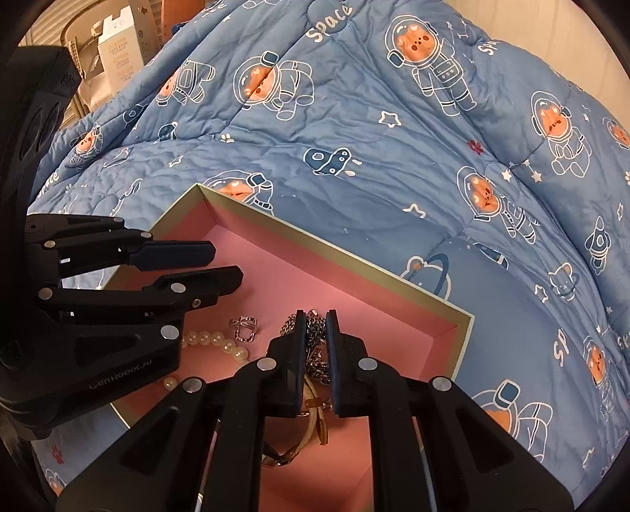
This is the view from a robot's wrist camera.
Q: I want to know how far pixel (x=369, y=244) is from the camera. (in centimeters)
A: 17.8 centimetres
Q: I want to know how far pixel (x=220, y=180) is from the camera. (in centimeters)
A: 22.6 centimetres
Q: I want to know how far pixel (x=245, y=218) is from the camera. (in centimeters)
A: 15.6 centimetres
